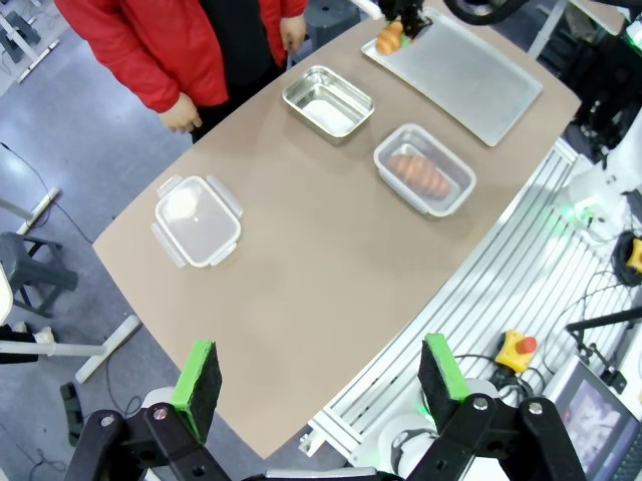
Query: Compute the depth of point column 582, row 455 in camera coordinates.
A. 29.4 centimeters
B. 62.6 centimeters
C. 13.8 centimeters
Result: B
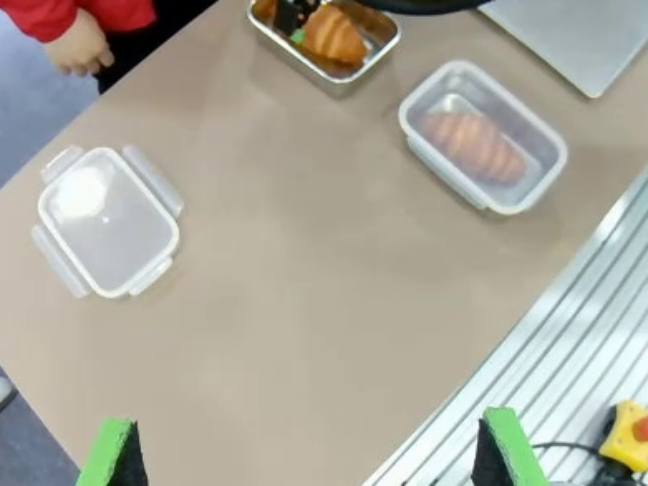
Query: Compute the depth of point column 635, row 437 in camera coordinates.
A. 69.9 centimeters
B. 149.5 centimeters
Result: A
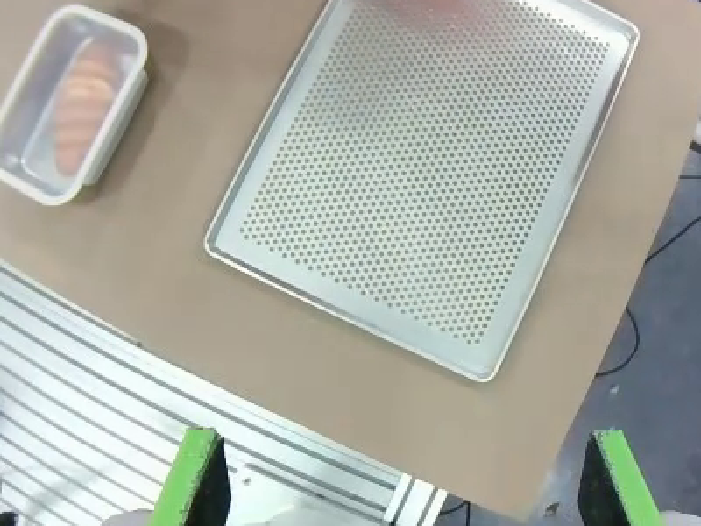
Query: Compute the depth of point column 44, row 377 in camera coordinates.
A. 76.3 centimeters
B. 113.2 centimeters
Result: A
